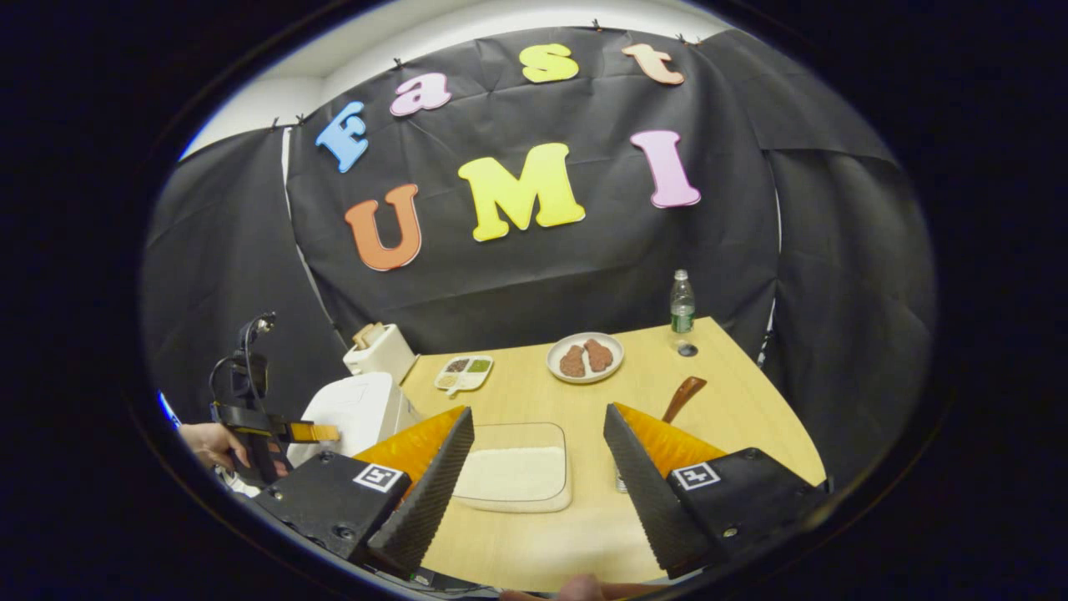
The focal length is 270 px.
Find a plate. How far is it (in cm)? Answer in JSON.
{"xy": [576, 339], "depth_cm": 75.5}
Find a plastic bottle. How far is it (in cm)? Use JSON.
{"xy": [684, 305], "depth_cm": 56.2}
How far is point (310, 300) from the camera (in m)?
0.727
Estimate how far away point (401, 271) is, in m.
0.858
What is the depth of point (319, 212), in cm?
71.2
